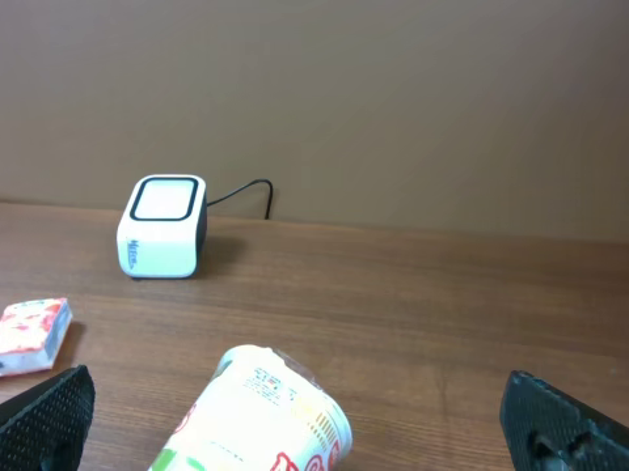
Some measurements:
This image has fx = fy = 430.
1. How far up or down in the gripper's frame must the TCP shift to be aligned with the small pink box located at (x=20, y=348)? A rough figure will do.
down 16 centimeters
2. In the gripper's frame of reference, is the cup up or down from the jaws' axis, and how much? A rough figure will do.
down 11 centimeters
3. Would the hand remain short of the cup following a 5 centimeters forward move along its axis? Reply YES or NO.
YES
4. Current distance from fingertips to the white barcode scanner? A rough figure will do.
42 centimeters
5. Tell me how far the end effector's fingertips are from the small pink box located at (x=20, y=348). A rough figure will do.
34 centimeters
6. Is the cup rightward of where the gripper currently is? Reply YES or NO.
NO
